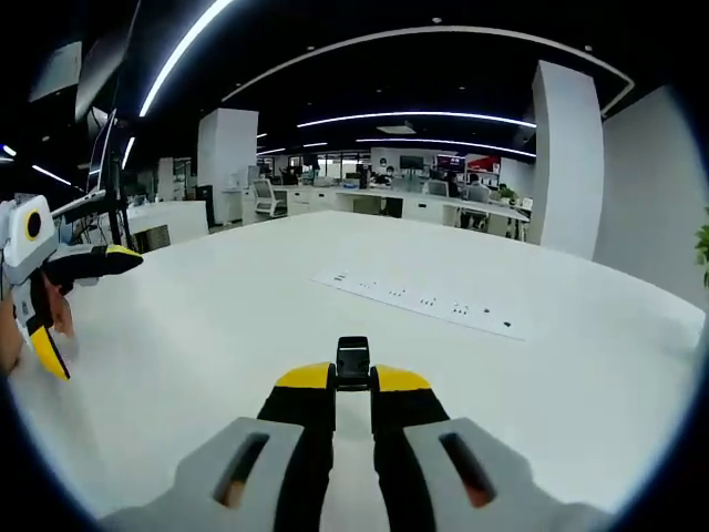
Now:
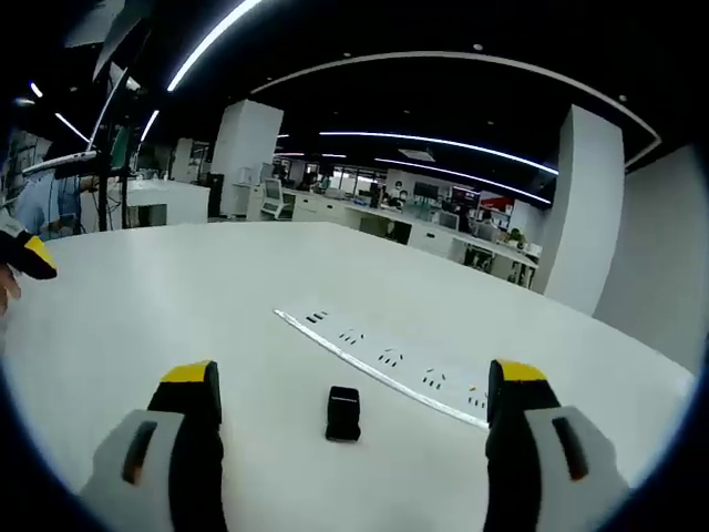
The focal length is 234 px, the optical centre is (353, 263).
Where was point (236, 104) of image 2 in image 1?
[210, 115]
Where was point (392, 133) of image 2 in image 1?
[369, 113]
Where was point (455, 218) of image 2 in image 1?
[444, 185]
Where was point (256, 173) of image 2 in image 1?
[243, 177]
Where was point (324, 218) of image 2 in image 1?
[318, 207]
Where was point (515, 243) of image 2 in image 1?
[507, 200]
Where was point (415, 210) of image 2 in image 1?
[404, 183]
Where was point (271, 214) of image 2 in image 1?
[267, 213]
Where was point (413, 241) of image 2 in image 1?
[407, 213]
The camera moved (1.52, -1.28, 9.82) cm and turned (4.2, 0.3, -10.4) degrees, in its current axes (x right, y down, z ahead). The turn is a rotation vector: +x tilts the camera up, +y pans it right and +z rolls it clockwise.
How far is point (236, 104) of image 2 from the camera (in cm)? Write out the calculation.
Match in image 1: (210, 115)
Lens distortion: too large to triangulate
Depth ≈ 358.4 cm
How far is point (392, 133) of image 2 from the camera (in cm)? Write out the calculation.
Match in image 1: (369, 113)
Lens distortion: too large to triangulate
Depth ≈ 423.6 cm
